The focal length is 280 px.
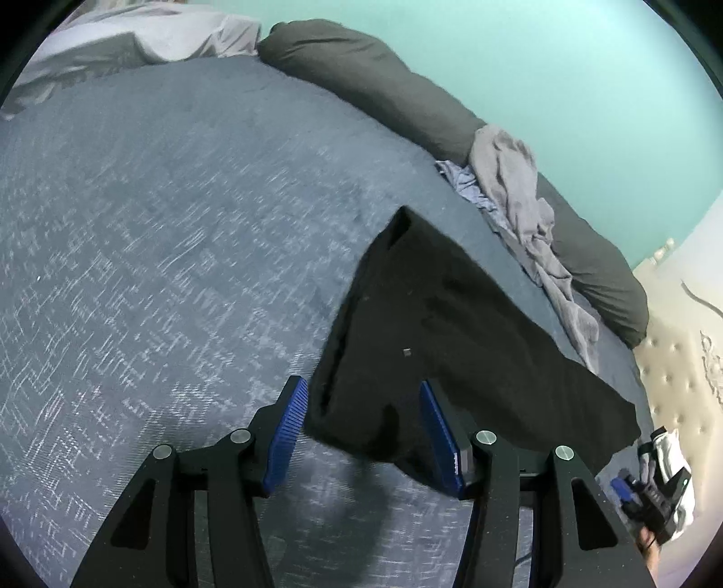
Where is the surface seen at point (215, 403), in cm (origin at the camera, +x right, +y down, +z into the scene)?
(-7.7, 5.1, 12.4)

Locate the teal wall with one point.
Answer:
(564, 68)

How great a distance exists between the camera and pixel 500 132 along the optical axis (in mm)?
607

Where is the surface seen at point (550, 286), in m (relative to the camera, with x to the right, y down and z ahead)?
(0.430, -0.044, 0.532)

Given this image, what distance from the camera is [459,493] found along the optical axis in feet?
0.199

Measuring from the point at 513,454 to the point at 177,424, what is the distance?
0.474ft

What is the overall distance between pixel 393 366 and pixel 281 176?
0.765 ft

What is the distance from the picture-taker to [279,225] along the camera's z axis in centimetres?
22.6

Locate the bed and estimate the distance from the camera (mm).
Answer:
[158,271], 140 mm

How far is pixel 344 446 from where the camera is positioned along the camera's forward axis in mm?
151

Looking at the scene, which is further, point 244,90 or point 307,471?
point 244,90

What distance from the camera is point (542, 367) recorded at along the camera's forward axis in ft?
0.929

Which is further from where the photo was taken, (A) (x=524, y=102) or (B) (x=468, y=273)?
(A) (x=524, y=102)

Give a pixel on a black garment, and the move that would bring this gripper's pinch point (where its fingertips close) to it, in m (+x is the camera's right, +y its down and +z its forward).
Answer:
[452, 326], offset (0.074, -0.018, 0.090)

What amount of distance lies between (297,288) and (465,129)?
685 millimetres

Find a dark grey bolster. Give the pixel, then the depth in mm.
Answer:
(384, 86), 553 mm

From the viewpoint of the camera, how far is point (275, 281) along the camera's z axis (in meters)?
0.189

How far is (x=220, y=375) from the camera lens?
0.134 meters

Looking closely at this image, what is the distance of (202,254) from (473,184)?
0.634 m

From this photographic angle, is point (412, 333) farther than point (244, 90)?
No

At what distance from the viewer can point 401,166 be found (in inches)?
18.86
